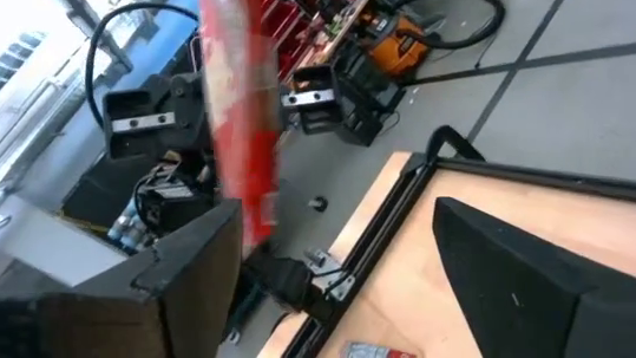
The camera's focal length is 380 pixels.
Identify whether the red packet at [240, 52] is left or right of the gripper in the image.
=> left
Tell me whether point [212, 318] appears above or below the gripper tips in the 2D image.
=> below
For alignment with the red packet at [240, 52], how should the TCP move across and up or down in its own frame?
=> left 3.7 centimeters / up 3.6 centimeters
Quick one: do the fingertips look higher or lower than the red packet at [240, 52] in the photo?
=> lower
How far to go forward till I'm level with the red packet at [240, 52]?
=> 7.5 centimeters
